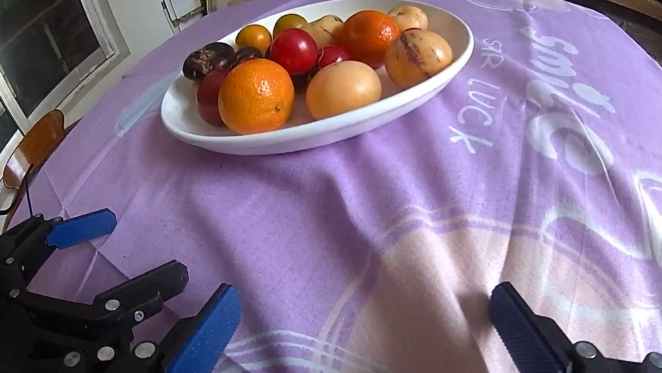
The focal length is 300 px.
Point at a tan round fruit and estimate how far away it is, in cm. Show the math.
Position in the image: (347, 86)
Opposite edges: (305, 99), (377, 75)
Size in the image = √((377 − 305)² + (99 − 75)²) = 76 px
Real size ≈ 4.4 cm
Depth = focal length × real size / size in the image = 300 × 4.4 / 76 = 17.4 cm
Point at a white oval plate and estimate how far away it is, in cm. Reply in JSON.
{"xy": [303, 132], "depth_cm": 13.6}
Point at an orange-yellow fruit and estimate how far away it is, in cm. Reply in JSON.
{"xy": [257, 92], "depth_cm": 15.5}
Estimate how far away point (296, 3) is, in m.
0.437
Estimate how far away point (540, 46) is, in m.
0.256
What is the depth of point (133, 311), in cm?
9.5
